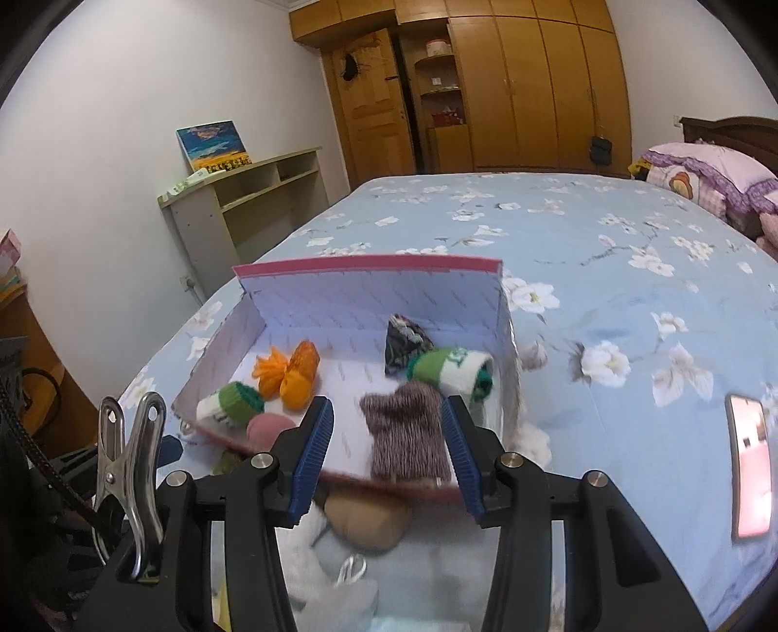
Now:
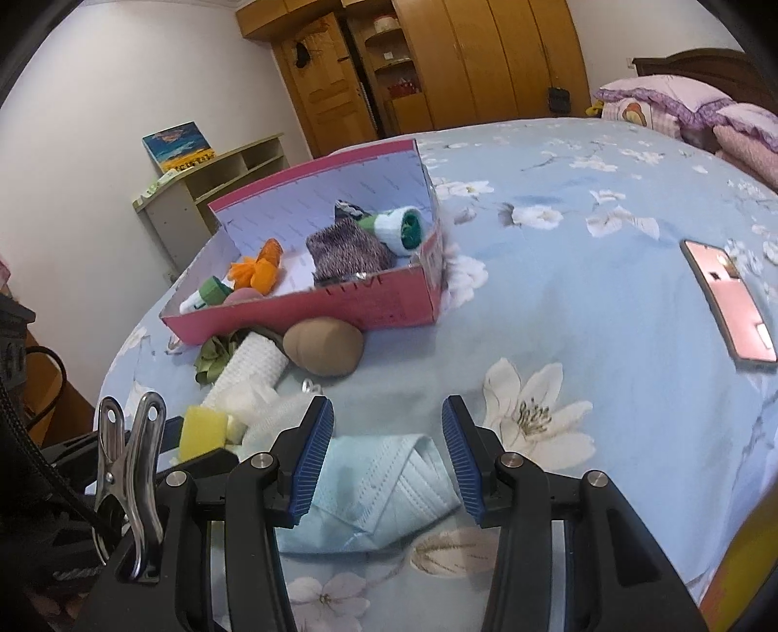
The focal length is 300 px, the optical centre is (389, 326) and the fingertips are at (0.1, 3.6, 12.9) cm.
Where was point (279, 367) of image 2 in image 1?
[317, 527]
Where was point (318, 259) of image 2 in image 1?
[376, 436]
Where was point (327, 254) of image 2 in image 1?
[389, 434]
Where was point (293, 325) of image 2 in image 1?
[337, 495]
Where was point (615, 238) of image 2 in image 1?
[676, 407]
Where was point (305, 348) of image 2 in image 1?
[353, 529]
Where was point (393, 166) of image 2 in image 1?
[466, 283]
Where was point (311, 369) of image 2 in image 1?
[355, 542]
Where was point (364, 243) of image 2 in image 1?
[432, 423]
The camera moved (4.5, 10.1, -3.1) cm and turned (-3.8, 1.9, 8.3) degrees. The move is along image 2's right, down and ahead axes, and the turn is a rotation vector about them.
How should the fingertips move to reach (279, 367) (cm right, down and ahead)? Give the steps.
Same point in image 1: (317, 527)
Lens distortion: too large to triangulate
Depth by eye ≈ 20.3 cm
Right of the camera ≈ -7.9 cm
Down from the camera ≈ 2.9 cm
From the fingertips = (right, down, depth) − fingertips = (-7.9, 2.9, 20.3) − (0.1, 3.6, 12.9) = (-8.0, -0.7, 7.4) cm
Would closing now pinch that exact spot? no
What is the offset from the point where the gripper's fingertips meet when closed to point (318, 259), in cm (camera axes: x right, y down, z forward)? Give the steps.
Same point in image 1: (376, 436)
Lens distortion: small
Corrected for the turn = (376, 436) rotated by (3.8, -1.9, -8.3) degrees = (381, 416)
Disparity in y = 416 − 259 = 157 px
Pixels from centre = 416 − 326 = 90 px
Depth = (focal length × move down − pixels from centre × move ahead) / disparity = (300 × 10.1 − 90 × (-3.1)) / 157 = (3030 − (-279)) / 157 = 3309 / 157 = 21.1 cm
Right of the camera ≈ -5.2 cm
Down from the camera ≈ -4.9 cm
From the fingertips = (right, down, depth) − fingertips = (-5.2, -4.9, 21.1) − (0.1, 3.6, 12.9) = (-5.3, -8.5, 8.2) cm
Would closing now pinch that exact spot? no
